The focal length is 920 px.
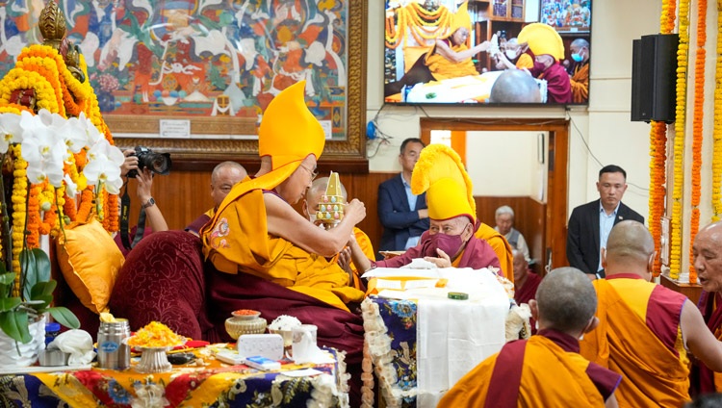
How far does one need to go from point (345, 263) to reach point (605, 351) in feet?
5.09

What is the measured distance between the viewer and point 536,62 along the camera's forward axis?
8148 mm

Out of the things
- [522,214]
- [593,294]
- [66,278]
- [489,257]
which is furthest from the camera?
[522,214]

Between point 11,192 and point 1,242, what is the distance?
24 centimetres

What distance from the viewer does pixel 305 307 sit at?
4.16 meters

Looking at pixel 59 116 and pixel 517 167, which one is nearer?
pixel 59 116

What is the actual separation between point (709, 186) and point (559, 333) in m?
2.73

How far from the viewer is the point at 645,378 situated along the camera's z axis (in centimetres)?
352

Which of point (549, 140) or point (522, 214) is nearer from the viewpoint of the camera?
point (549, 140)

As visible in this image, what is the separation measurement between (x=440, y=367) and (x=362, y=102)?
4618 millimetres

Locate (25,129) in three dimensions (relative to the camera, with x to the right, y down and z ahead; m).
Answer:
(-1.08, -0.24, 2.96)

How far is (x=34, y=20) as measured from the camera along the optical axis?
8.12 metres

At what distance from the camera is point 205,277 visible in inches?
167

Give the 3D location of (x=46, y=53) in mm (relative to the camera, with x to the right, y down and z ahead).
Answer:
(-1234, -592, 3605)

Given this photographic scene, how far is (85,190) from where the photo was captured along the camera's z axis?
405 cm

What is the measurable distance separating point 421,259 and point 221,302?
39.2 inches

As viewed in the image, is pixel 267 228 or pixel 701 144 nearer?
pixel 267 228

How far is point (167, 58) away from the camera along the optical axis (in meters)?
8.12

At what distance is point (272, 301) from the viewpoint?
4129 mm

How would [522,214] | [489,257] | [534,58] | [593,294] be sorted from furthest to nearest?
[522,214]
[534,58]
[489,257]
[593,294]

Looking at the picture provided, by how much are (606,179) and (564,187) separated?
1.08 metres

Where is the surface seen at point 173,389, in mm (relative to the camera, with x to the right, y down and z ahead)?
(-620, 614, 3041)

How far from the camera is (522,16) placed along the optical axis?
8.13 meters
